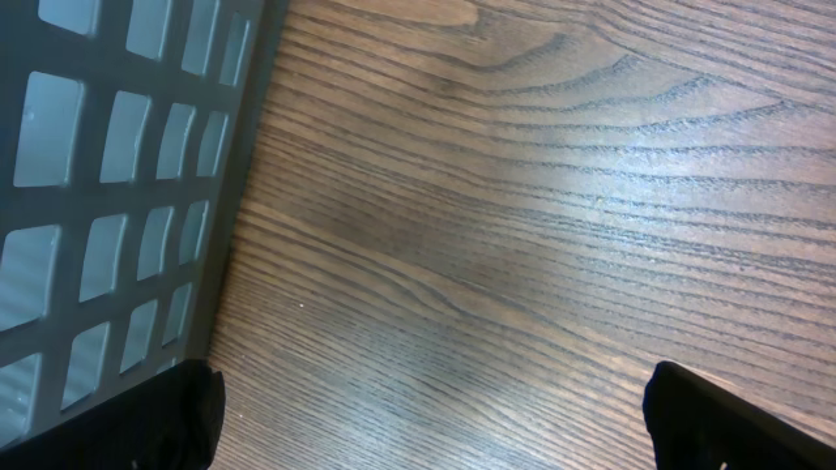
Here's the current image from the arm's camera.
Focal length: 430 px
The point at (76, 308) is 107 millimeters above the tabletop.
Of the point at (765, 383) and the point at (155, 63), the point at (155, 63) is higher.
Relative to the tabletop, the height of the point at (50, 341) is 113 millimeters.
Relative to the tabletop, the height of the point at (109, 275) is 93 millimeters.
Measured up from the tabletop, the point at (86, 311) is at 103 millimeters.
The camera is 203 millimeters above the tabletop.
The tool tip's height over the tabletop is 115 millimeters.
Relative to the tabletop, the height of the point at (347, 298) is 0 millimeters.
